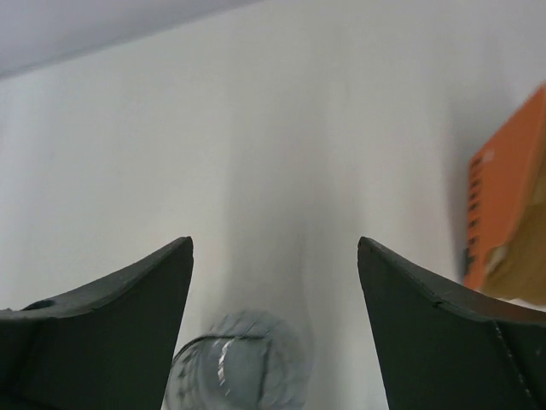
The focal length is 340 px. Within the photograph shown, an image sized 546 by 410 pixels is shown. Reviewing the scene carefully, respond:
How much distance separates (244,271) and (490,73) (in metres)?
0.316

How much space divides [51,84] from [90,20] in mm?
124

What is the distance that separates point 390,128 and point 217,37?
26.9 centimetres

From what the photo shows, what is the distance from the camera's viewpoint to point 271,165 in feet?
1.227

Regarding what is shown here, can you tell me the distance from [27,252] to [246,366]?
15.50 inches

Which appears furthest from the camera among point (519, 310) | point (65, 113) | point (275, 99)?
point (65, 113)

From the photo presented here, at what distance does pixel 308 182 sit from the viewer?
0.356 meters

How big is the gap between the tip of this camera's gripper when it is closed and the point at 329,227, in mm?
194

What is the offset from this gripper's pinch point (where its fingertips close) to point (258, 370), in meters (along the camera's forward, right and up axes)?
(0.084, -0.011, -0.098)

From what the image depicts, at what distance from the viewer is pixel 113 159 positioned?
45.0 cm

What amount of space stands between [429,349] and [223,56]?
0.440 m

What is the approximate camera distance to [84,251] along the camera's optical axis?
1.398 feet

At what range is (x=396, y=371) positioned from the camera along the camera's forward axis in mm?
101

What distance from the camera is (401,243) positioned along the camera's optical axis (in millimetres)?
311

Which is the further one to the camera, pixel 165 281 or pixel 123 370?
pixel 165 281

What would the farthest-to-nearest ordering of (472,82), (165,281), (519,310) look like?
(472,82) > (165,281) > (519,310)

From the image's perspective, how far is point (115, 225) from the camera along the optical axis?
0.422 m

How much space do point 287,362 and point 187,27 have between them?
17.79 inches

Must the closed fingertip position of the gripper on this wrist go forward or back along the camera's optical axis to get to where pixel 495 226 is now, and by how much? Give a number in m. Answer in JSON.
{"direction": "forward", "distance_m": 0.088}

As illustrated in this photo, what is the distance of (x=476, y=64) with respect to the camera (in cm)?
33.2

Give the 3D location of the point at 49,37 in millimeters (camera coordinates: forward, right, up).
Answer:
(507, -349, 260)

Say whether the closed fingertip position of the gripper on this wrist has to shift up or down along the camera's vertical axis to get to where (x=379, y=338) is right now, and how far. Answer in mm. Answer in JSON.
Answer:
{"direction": "down", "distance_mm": 30}

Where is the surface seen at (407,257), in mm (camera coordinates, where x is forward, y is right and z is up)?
(306, 120, -47)

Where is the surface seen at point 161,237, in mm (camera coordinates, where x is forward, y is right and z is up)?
(395, -137, -36)

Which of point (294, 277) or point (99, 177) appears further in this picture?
point (99, 177)

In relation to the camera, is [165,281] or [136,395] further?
[165,281]

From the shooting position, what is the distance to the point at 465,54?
1.113 ft
